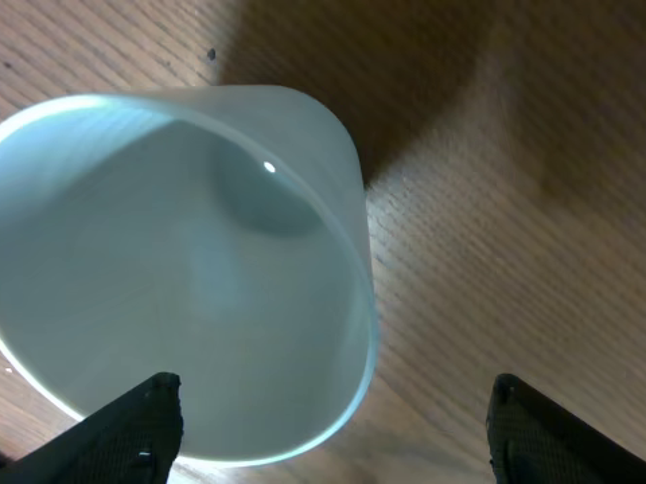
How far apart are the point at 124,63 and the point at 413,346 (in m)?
0.15

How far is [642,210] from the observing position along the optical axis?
137 millimetres

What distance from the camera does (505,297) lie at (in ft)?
0.52

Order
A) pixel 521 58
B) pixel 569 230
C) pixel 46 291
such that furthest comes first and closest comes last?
pixel 569 230 > pixel 521 58 > pixel 46 291

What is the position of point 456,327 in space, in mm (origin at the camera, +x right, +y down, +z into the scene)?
(52, 33, 169)

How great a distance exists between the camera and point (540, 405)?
0.251ft

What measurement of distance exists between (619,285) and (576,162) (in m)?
0.05

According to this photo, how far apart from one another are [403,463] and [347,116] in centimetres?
16.5

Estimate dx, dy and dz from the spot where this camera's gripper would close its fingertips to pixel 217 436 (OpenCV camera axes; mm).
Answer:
(-25, 12, 9)

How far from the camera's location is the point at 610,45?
4.68 inches

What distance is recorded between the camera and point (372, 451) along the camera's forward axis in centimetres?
20.8

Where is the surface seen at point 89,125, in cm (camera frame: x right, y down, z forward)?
(-4.6, -2.3, 8.6)

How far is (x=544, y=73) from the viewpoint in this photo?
0.409 feet

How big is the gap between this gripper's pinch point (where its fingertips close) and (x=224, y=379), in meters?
0.03

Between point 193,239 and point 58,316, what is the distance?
4.7 centimetres

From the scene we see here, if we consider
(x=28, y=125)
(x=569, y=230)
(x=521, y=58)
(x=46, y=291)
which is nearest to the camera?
(x=28, y=125)

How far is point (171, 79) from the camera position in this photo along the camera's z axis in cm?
14.2

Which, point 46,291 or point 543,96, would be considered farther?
point 543,96

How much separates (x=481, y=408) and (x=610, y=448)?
0.435 ft

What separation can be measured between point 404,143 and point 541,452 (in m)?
0.10

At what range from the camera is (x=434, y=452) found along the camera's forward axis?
0.662 ft

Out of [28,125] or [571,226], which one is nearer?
[28,125]

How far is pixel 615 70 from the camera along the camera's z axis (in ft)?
0.40

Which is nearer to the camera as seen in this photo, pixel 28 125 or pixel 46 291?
pixel 28 125

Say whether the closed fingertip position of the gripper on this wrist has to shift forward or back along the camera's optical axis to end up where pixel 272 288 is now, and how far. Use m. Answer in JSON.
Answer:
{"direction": "forward", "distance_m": 0.046}

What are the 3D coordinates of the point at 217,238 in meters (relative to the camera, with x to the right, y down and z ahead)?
(-0.035, -0.001, 0.145)

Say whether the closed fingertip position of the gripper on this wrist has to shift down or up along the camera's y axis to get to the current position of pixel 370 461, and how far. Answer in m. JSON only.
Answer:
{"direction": "down", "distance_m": 0.073}
